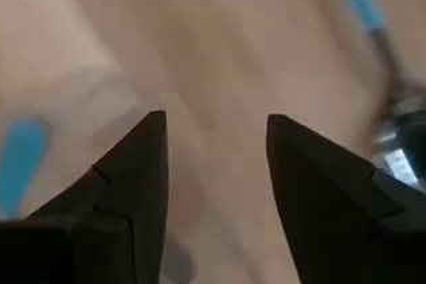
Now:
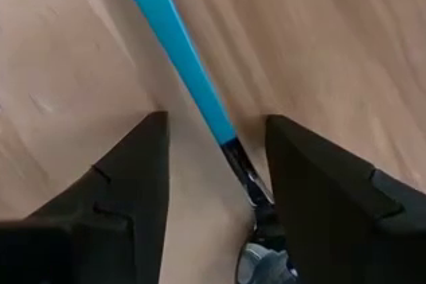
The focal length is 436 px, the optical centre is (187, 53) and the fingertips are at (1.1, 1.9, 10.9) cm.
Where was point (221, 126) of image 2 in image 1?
[372, 14]
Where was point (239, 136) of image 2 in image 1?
[382, 24]
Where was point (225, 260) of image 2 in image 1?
[364, 132]
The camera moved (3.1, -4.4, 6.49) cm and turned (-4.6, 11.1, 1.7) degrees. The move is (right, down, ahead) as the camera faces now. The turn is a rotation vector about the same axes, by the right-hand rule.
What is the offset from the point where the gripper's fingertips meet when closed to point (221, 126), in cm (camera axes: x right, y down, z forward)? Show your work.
Match in image 1: (372, 14)
Lens distortion: small
With the camera's turn undone = (372, 14) rotated by (4.6, -11.1, -1.7) degrees = (279, -22)
Shift in y = -22 - 126 = -148 px
Pixels from centre = -22 - 53 = -75 px
Depth = (focal length · move down - pixels from centre · move ahead) / shift = (436 · (-4.4) - (-75) · 6.49) / (-148) = (-1918.4 - (-486.75)) / (-148) = -1431.65 / (-148) = 9.7 cm
Right of the camera = (x - centre x) · depth / focal length = (221 - 187) · 9.7 / 436 = 0.8 cm
Down from the camera = (y - centre y) · depth / focal length = (126 - 53) · 9.7 / 436 = 1.6 cm
From the fingertips = (right, down, depth) - fingertips = (0.8, 1.6, 9.7) - (1.1, 1.9, 10.9) = (-0.3, -0.3, -1.2) cm
Between the fingers? yes
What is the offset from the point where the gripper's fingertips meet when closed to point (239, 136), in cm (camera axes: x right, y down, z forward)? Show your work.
Match in image 1: (382, 24)
Lens distortion: small
With the camera's turn undone = (382, 24) rotated by (4.6, -11.1, -1.7) degrees = (287, -13)
Shift in y = -13 - 136 = -149 px
Pixels from centre = -13 - 53 = -66 px
Depth = (focal length · move down - pixels from centre · move ahead) / shift = (436 · (-4.4) - (-66) · 6.49) / (-149) = (-1918.4 - (-428.34)) / (-149) = -1490.06 / (-149) = 10.0 cm
Right of the camera = (x - centre x) · depth / focal length = (239 - 187) · 10.0 / 436 = 1.2 cm
Down from the camera = (y - centre y) · depth / focal length = (136 - 53) · 10.0 / 436 = 1.9 cm
From the fingertips = (right, down, depth) - fingertips = (1.2, 1.9, 10.0) - (1.1, 1.9, 10.9) = (0.1, 0.0, -0.9) cm
Between the fingers? yes
